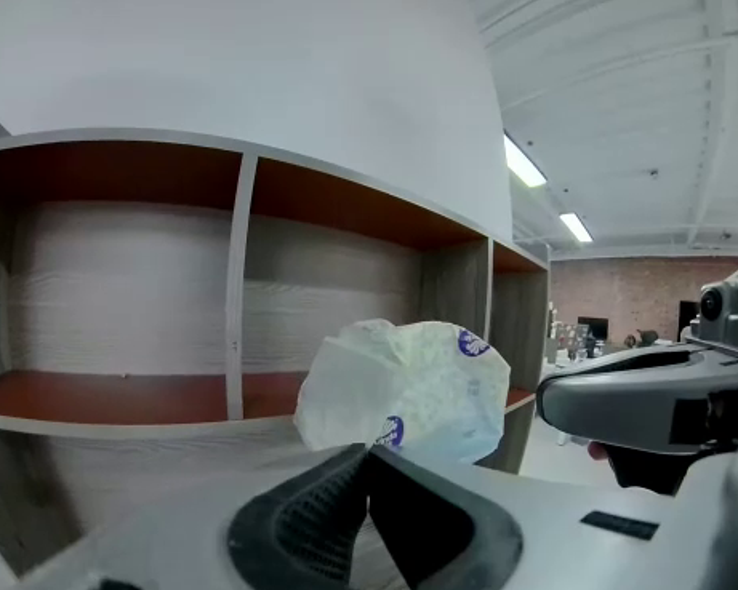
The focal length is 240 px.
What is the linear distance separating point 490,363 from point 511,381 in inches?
17.17

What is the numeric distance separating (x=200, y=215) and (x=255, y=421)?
23.9cm

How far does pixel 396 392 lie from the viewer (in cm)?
12.1

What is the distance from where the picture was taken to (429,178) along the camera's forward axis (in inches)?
17.36

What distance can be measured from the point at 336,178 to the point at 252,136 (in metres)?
0.18

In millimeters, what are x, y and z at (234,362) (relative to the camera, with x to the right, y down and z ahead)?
(-95, 46, 153)

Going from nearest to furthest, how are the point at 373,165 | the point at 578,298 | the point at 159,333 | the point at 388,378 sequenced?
1. the point at 388,378
2. the point at 159,333
3. the point at 373,165
4. the point at 578,298

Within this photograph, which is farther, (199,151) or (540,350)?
(540,350)

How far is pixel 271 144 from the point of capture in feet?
0.94

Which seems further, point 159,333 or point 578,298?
point 578,298

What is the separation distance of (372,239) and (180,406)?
32.4 cm

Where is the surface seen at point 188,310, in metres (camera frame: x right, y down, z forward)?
(-0.205, 0.013, 0.237)

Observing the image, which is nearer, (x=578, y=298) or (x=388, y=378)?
(x=388, y=378)

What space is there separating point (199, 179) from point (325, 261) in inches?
7.18

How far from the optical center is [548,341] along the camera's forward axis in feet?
6.61

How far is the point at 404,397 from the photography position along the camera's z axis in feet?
0.41

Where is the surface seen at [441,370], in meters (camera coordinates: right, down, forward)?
(0.045, 0.046, 0.141)

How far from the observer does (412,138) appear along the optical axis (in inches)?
16.59

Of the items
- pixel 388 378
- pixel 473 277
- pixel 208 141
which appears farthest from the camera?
pixel 473 277

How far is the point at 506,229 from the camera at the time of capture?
1.976ft

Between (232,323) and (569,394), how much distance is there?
20.1 centimetres

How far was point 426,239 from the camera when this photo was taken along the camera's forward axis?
0.36 meters

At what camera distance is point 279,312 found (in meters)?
0.29
